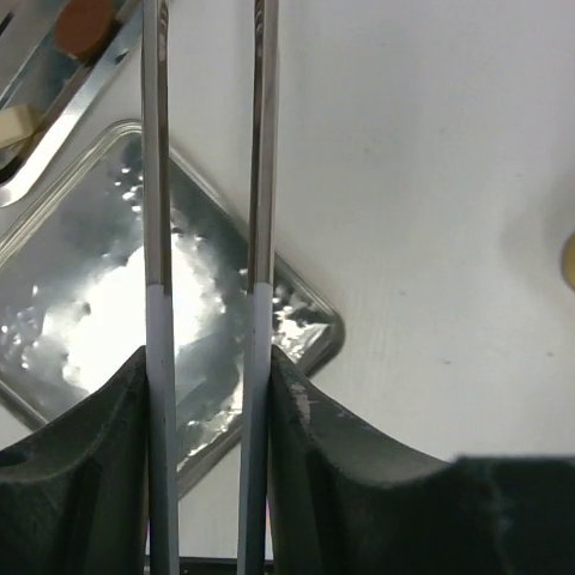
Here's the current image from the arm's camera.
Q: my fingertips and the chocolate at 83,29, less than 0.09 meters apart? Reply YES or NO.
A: NO.
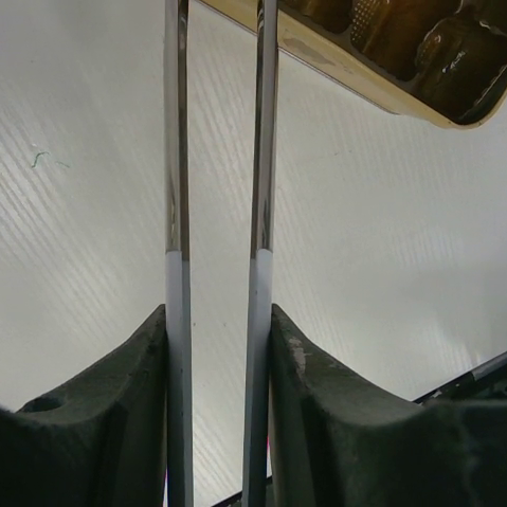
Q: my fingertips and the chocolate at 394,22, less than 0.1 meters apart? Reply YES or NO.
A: NO.
